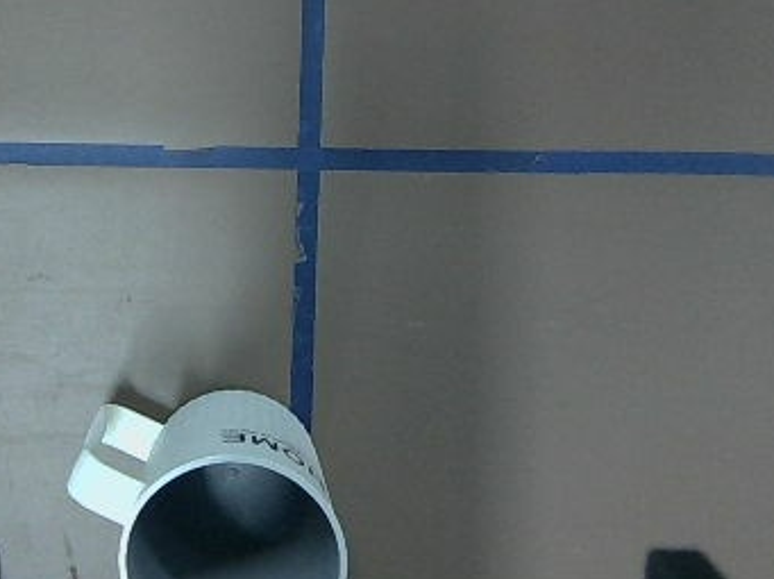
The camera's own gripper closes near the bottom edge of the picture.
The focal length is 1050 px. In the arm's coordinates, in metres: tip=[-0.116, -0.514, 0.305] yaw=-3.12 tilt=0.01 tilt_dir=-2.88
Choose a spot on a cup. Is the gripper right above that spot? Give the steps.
Cup: pixel (209, 532)
Spot straight below the gripper: (258, 253)
Offset right in the image ≈ -0.023 m
Offset up in the image ≈ -0.127 m
Image right, in the arm's axes = (cos(yaw), sin(yaw)) = (cos(-3.12), sin(-3.12)) = (-1.000, -0.022)
Image up, in the arm's axes = (-sin(yaw), cos(yaw)) = (0.022, -1.000)
Move = offset right × image right + offset up × image up = -0.023 × (-1.000, -0.022) + (-0.127) × (0.022, -1.000) = (0.020, 0.128) m
New position = tip + move = (-0.116, -0.514) + (0.020, 0.128) = (-0.096, -0.386) m
Length of the move = √(0.020² + 0.128²) = 0.130 m
Lined up (within 0.02 m)? 0.130 ≥ 0.02, so no
